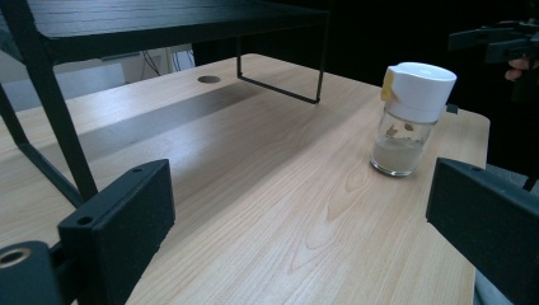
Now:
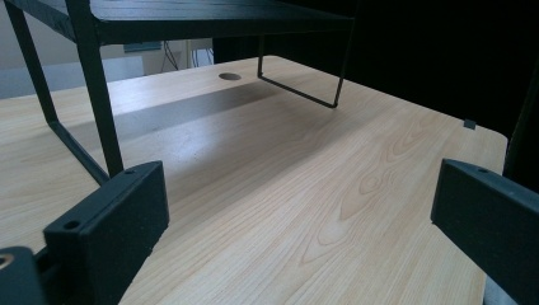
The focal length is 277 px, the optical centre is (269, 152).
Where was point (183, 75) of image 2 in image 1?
[161, 82]
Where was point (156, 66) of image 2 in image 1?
[137, 73]
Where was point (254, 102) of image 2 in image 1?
[235, 104]
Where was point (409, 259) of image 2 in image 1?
[399, 255]
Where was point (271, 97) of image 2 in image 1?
[252, 97]
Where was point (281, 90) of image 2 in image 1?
[262, 89]
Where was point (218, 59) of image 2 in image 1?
[198, 61]
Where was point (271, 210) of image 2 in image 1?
[257, 217]
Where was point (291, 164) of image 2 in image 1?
[276, 166]
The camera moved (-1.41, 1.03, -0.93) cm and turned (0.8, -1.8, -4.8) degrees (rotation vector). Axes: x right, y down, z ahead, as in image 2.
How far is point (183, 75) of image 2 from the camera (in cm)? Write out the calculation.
Match in image 1: (161, 82)
Lens distortion: small
With the camera's turn undone = (161, 82) rotated by (-0.8, 1.8, 4.8) degrees = (177, 79)
Shift in x = 177 - 183 = -6 px, too small to triangulate
Estimated depth: about 73.9 cm
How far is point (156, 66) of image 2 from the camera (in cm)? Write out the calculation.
Match in image 1: (137, 73)
Lens distortion: small
With the camera's turn undone = (137, 73) rotated by (-0.8, 1.8, 4.8) degrees = (155, 68)
Shift in y = 68 - 66 = 2 px, too small to triangulate
Estimated depth: about 187.7 cm
